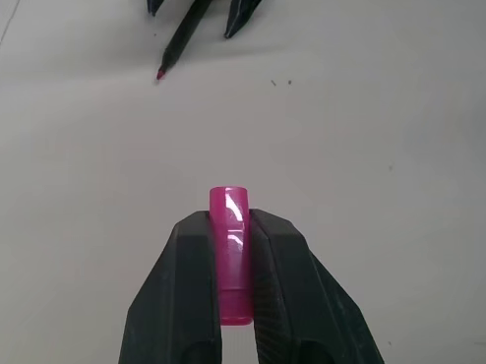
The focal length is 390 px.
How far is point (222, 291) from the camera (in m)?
0.086
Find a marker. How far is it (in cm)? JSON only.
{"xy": [174, 49], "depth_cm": 26.2}
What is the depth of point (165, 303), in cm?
6.6
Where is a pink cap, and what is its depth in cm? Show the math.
Pixel: (228, 201)
Edges: (228, 186), (233, 325)
Apparent size = √((233 - 228)² + (325 - 186)²) = 139 px
Real size ≈ 3.3 cm
Depth = focal length · real size / apparent size = 390 · 3.3 / 139 = 9.3 cm
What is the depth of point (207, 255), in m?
0.074
